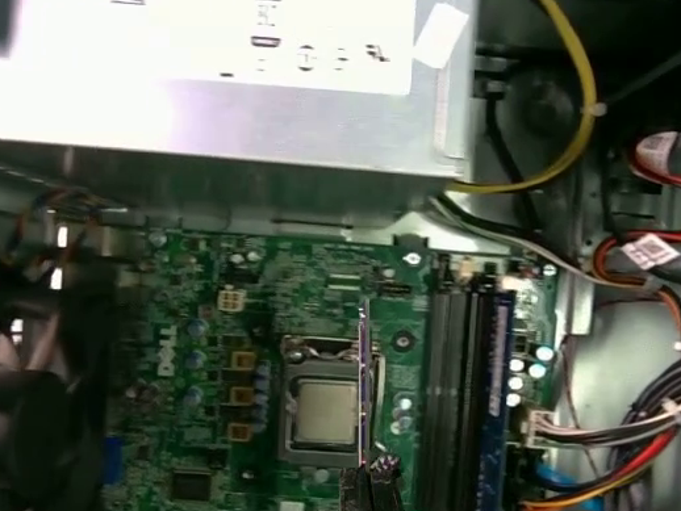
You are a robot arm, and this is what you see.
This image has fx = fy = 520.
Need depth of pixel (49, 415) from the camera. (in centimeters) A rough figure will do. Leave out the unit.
17
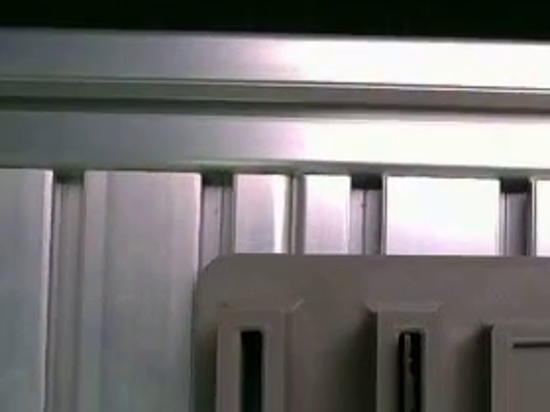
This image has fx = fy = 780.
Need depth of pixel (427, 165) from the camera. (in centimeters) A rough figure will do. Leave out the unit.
20
